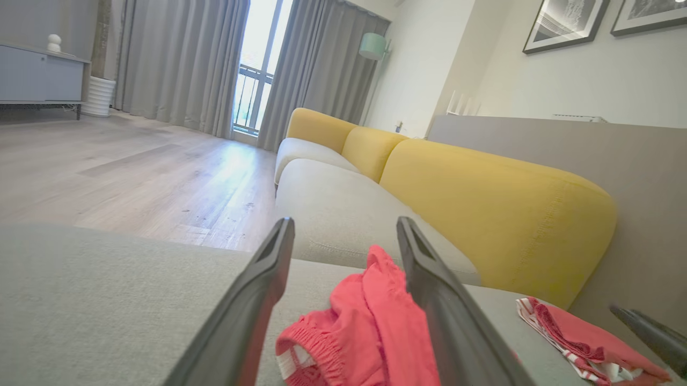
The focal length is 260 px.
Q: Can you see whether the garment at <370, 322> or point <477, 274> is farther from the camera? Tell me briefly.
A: The more distant is point <477, 274>.
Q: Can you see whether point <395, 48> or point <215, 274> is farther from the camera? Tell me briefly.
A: The more distant is point <395, 48>.
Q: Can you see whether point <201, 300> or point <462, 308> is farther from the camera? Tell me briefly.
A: The more distant is point <201, 300>.
